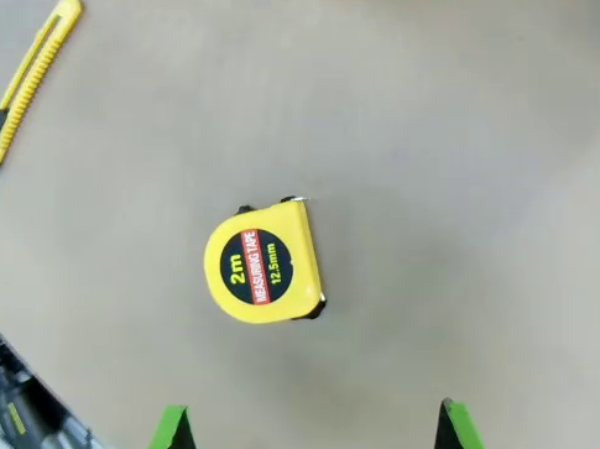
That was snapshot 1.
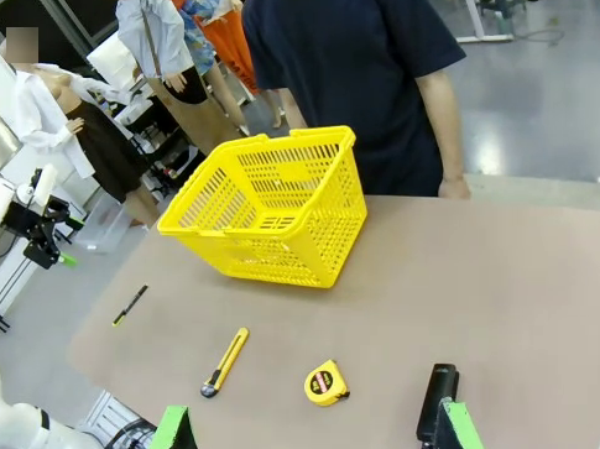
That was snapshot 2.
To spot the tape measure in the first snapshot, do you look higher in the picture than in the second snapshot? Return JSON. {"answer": "yes"}
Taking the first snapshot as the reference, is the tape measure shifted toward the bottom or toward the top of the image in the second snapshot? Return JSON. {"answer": "toward the bottom"}
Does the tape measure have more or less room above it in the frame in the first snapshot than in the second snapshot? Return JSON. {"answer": "less"}
